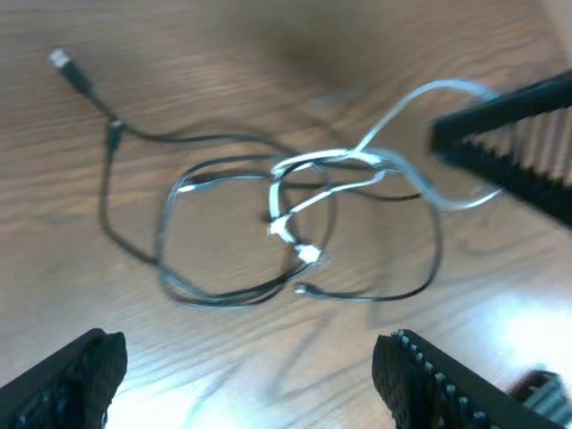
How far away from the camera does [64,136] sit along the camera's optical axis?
0.33 metres

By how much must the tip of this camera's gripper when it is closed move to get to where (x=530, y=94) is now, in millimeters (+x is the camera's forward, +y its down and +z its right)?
(59, -79, 101)

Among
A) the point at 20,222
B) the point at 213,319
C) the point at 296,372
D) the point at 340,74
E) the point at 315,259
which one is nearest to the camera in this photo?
the point at 20,222

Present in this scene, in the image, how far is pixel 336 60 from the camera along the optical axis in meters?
0.48

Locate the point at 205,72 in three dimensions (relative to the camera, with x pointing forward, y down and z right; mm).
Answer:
(404, -151, -86)

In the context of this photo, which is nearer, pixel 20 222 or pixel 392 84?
pixel 20 222

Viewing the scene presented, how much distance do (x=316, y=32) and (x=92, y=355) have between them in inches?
18.78

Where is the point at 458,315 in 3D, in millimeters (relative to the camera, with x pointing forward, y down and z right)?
(501, 126, 213)

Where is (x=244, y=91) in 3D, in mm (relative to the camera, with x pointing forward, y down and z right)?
(420, -135, -46)

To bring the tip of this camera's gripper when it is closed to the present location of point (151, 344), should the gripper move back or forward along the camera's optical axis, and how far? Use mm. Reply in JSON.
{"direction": "forward", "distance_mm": 242}

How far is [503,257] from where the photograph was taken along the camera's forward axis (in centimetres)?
55.4

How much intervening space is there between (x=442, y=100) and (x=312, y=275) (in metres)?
0.32

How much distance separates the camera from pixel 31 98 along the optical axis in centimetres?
32.5

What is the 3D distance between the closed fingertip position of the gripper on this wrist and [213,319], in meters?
0.28

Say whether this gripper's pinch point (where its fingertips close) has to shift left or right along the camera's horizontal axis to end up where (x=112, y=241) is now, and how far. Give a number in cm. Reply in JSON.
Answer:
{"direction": "left", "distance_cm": 14.7}

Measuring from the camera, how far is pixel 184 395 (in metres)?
0.34

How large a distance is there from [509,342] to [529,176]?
1.486 feet

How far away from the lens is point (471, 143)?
0.575ft

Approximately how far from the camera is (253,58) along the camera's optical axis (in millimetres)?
432

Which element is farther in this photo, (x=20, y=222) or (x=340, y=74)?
(x=340, y=74)

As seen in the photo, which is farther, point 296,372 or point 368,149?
point 368,149

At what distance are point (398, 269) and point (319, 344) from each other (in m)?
0.14

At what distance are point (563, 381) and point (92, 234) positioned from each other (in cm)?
63.6

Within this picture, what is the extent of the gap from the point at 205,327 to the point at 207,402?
68mm

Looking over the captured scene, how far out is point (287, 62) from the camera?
1.482 ft

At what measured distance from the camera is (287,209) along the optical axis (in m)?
0.42

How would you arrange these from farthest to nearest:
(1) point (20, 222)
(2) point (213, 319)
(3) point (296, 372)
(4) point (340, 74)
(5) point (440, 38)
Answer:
1. (5) point (440, 38)
2. (4) point (340, 74)
3. (3) point (296, 372)
4. (2) point (213, 319)
5. (1) point (20, 222)
